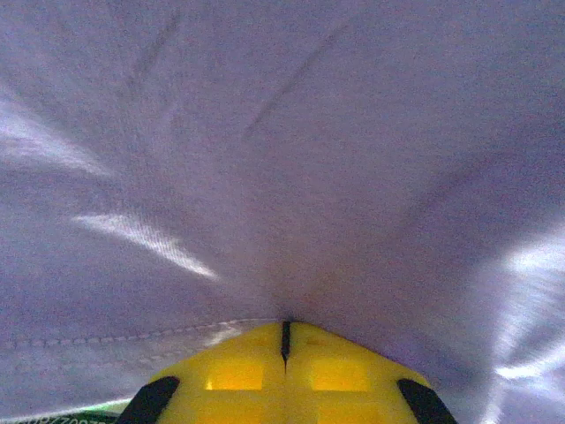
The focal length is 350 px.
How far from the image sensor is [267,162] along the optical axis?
63 mm

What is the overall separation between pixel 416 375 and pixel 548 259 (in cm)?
4.2

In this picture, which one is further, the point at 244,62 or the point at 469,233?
the point at 469,233

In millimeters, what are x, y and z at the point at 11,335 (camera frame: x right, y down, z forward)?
(-72, 33, 92)

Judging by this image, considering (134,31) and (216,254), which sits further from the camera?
(216,254)

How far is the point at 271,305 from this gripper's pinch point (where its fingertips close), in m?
0.006

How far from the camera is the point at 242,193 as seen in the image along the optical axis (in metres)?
0.068

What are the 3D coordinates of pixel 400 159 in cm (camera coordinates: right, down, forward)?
(2.1, -0.9, 6.2)

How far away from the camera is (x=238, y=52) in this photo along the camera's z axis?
0.050 m

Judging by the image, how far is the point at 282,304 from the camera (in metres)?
0.094

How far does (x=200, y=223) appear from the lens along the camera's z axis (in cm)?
7.5

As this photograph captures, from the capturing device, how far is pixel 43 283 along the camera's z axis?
0.289 feet

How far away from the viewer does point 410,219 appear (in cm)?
7.1

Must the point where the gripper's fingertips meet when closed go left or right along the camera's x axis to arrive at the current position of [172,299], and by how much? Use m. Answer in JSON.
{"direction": "left", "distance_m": 0.031}

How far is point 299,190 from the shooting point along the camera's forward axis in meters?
0.067

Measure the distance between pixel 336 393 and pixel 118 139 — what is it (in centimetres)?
5.9

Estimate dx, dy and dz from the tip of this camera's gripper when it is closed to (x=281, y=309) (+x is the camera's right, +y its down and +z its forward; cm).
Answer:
(-0.1, -0.3, 0.1)

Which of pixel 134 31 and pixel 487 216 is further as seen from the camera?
pixel 487 216

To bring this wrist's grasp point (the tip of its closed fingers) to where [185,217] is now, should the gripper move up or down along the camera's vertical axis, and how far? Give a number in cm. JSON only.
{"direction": "up", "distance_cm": 2.8}

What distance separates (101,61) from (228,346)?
0.196 feet

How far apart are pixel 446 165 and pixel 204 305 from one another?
0.070 meters

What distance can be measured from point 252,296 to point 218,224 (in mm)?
27

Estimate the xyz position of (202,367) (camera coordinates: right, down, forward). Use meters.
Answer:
(-0.016, 0.031, 0.068)

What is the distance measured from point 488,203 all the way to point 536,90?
2.3 cm

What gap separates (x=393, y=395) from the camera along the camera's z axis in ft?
0.194
